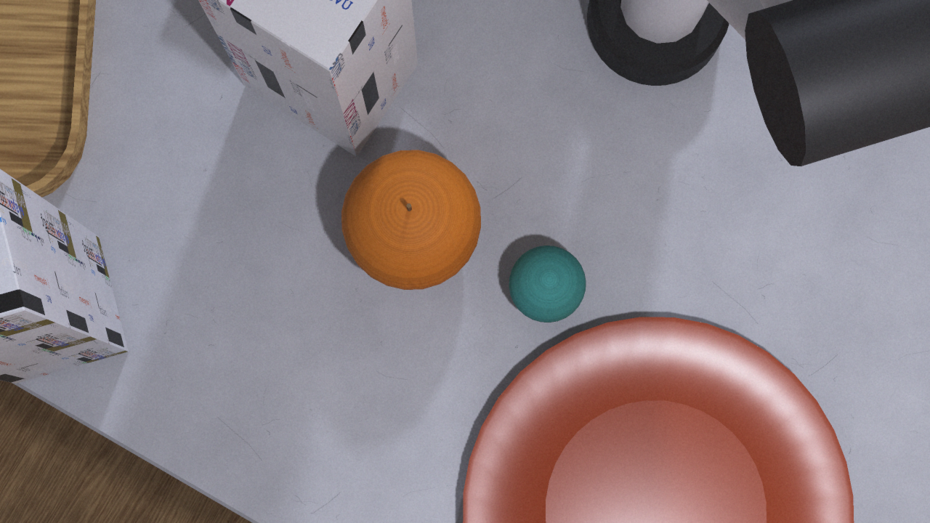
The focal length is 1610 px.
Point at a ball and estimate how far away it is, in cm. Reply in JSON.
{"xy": [547, 284], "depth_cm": 87.1}
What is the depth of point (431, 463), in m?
0.900
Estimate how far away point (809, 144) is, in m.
0.578
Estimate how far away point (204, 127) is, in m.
0.926
